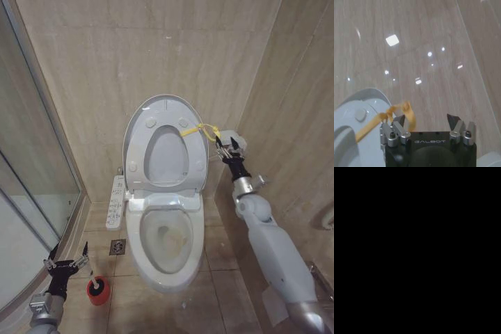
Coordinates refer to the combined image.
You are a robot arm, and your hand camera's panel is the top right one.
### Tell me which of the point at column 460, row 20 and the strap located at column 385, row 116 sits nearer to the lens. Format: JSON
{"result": "strap located at column 385, row 116"}

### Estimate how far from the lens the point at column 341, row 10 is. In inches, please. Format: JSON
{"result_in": 41.7}

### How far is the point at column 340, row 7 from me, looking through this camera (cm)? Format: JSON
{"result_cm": 106.9}

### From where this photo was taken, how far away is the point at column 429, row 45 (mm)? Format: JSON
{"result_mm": 735}

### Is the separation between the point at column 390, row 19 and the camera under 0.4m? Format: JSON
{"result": false}

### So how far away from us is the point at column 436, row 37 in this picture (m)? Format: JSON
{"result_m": 0.734}

